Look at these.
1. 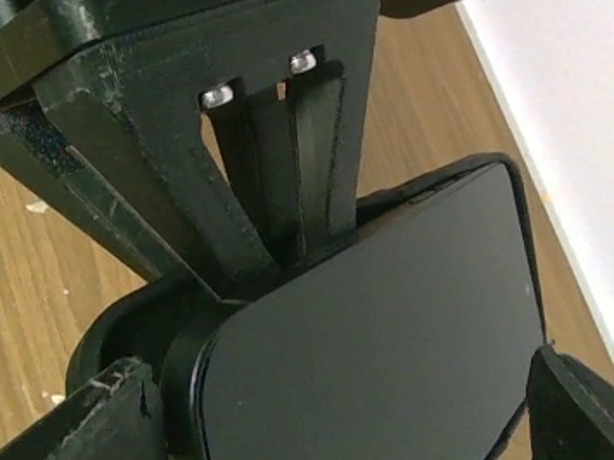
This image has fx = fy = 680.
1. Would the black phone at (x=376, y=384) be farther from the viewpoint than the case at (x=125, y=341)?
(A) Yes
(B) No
A
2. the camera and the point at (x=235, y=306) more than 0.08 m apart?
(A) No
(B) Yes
B
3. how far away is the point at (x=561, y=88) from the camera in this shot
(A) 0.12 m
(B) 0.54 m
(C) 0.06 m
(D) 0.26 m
B
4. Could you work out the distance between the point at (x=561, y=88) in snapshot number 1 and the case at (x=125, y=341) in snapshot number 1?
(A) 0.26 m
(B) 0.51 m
B
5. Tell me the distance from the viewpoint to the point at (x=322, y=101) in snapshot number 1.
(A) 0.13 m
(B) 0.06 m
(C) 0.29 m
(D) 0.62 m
A
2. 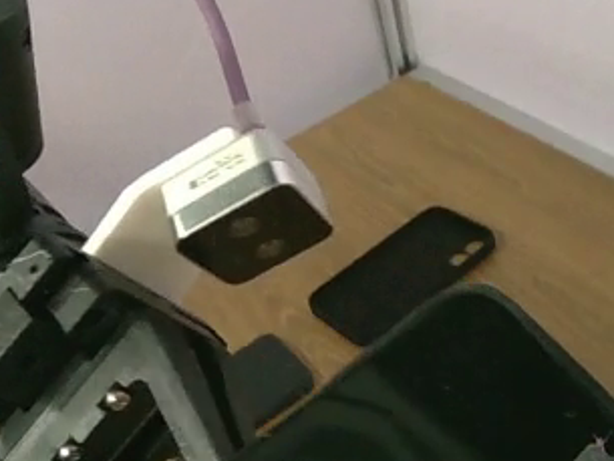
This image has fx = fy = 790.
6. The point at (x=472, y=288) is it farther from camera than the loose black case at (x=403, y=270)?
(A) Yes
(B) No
B
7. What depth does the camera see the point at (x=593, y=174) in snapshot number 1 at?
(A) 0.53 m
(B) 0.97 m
A
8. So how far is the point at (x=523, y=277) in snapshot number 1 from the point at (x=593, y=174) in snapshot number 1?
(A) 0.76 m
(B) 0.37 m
B
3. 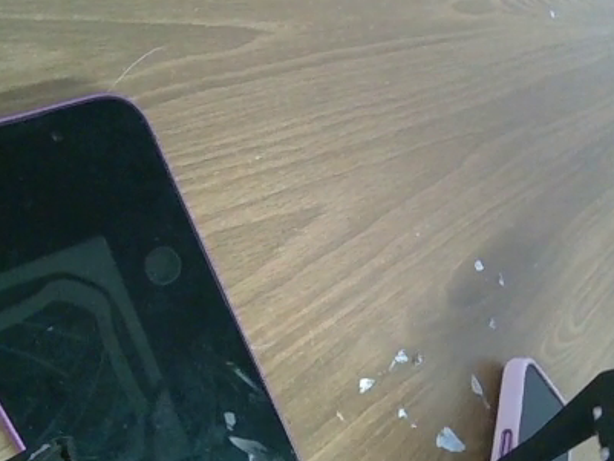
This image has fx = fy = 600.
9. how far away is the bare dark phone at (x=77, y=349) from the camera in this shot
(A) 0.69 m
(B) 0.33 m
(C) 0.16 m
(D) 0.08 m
C
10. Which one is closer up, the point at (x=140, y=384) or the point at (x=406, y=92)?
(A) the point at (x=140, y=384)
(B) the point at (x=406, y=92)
A
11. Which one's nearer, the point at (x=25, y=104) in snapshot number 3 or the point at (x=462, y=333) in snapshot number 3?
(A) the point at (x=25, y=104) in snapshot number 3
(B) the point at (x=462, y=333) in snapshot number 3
A
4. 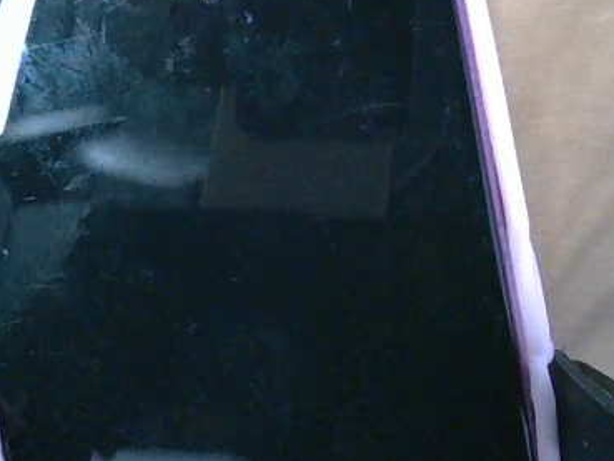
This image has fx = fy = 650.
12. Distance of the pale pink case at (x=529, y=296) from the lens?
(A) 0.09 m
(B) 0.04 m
A
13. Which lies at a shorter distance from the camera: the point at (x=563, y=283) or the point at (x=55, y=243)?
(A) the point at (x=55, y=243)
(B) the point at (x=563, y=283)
A
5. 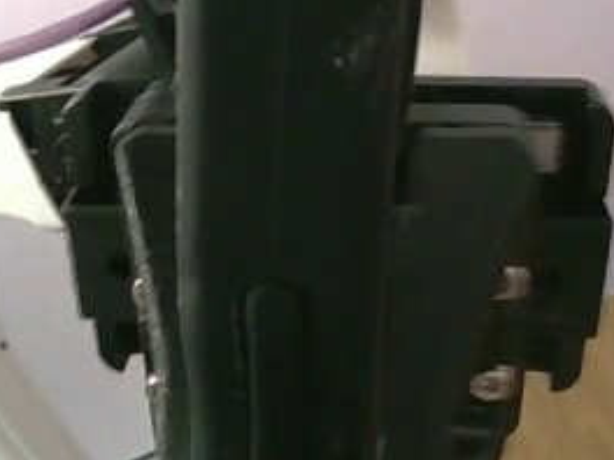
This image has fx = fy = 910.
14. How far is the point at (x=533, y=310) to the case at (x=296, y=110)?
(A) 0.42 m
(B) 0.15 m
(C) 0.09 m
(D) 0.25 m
B
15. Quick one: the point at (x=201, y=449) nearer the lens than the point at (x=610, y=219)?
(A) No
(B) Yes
B
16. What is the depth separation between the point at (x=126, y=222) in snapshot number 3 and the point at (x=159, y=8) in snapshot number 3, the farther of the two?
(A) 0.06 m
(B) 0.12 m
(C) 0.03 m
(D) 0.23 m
C
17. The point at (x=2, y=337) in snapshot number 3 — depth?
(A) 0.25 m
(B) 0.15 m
B
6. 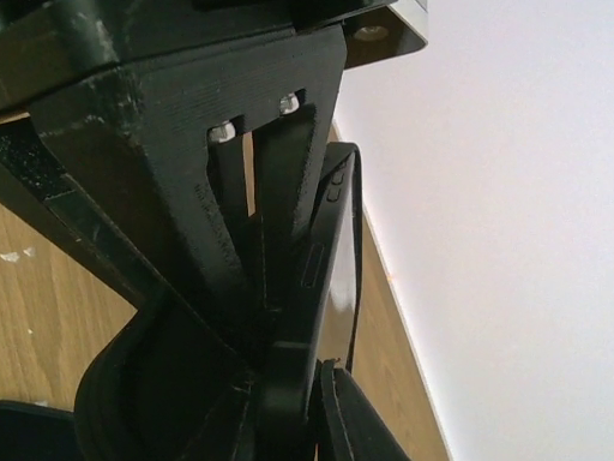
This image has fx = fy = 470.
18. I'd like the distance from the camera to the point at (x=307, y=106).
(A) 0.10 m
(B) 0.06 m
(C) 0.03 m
A
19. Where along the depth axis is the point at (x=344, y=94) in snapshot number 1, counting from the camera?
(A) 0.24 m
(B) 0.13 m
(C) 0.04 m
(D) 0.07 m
B
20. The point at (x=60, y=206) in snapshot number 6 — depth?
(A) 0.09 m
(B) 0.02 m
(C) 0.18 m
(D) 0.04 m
A
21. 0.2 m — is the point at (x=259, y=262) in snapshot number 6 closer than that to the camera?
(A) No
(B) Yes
B
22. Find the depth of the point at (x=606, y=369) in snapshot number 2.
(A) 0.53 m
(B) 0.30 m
A
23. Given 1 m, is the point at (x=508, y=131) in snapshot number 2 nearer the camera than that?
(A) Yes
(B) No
A
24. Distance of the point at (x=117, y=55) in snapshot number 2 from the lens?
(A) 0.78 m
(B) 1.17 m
A
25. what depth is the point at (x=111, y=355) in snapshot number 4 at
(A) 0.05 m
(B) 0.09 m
B
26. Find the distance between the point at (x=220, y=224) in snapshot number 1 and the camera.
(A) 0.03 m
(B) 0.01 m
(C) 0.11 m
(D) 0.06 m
C
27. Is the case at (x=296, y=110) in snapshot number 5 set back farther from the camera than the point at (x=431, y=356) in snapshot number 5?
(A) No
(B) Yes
A
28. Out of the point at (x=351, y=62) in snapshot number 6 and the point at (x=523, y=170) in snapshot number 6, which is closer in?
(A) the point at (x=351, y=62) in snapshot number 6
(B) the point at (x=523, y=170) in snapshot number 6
A
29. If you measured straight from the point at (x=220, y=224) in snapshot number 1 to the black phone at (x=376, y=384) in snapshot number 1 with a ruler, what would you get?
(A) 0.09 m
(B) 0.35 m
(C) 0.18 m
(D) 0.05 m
D
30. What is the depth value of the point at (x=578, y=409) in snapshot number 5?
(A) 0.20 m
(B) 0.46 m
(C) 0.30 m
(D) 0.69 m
D
